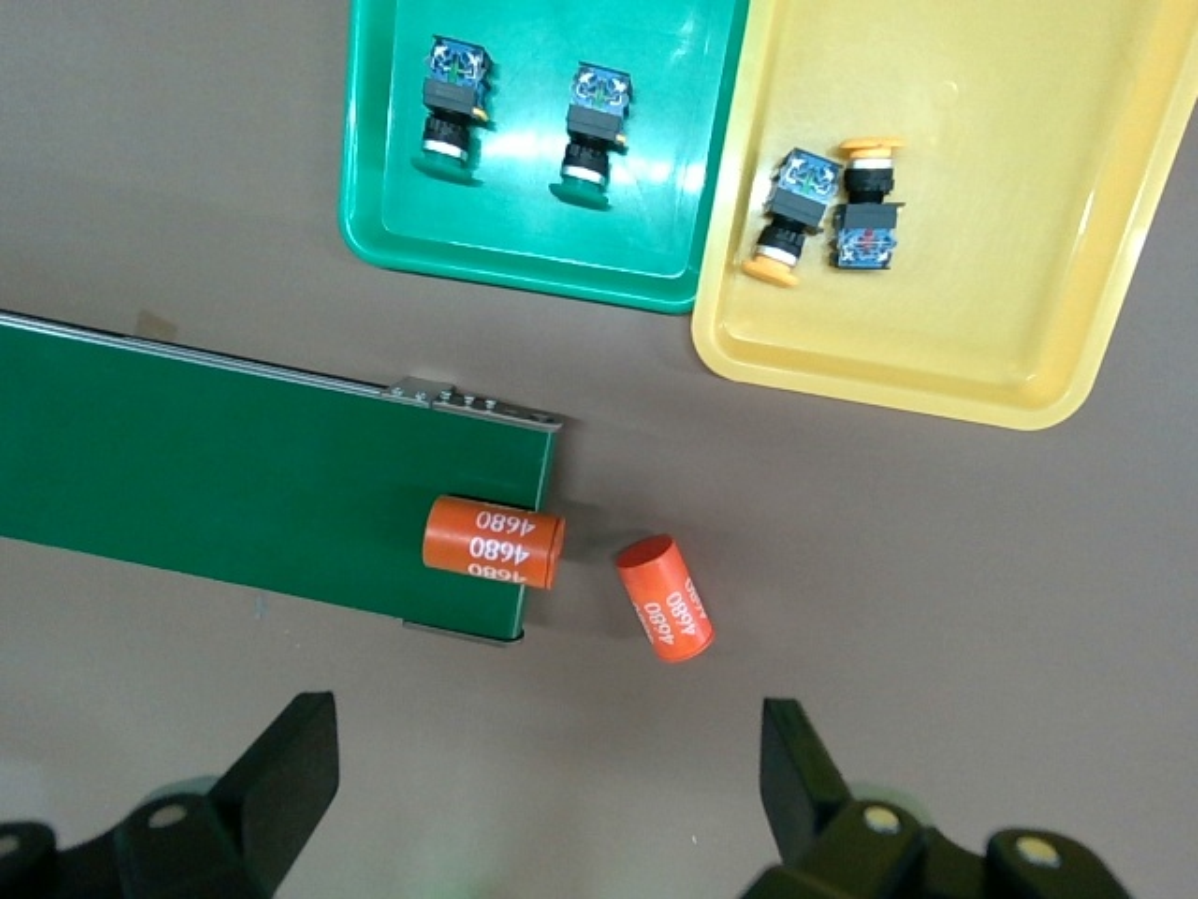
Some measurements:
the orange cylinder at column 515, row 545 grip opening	4.5 cm
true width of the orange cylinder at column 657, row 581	4.2 cm
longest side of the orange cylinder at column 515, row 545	8.5 cm
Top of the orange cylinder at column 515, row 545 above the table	10.0 cm
